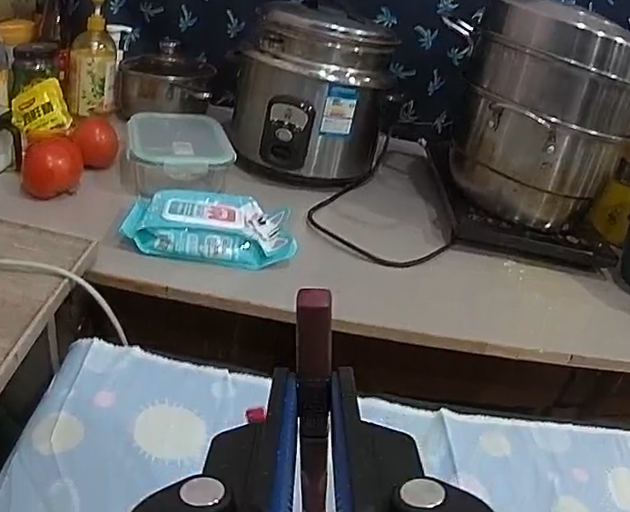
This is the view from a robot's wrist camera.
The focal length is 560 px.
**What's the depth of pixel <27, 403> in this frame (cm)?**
46.5 centimeters

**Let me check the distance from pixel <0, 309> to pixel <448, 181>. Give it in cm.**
68.0 centimeters

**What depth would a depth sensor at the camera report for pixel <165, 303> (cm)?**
61.7 centimeters

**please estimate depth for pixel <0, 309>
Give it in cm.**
44.7 centimeters

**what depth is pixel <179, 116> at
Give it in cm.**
83.8 centimeters

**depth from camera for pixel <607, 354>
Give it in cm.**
62.4 centimeters

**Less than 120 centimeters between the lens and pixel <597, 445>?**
Yep

